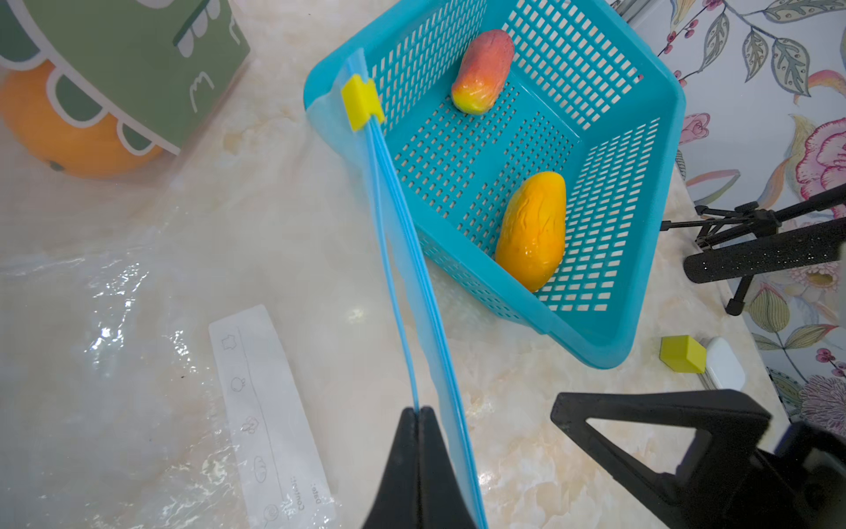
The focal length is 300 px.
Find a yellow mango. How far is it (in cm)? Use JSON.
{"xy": [534, 229], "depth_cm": 26.6}
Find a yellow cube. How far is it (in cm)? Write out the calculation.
Pixel: (682, 352)
Edges: (682, 372), (683, 335)
Span in the image = sqrt((683 - 682)**2 + (372 - 335)**2) = 37 px
Real span ~ 4.1 cm
Depth = focal length * real span / span in the image = 300 * 4.1 / 37 = 33.2 cm
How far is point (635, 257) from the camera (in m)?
0.23
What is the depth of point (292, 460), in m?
0.20
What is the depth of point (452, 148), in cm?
32.2
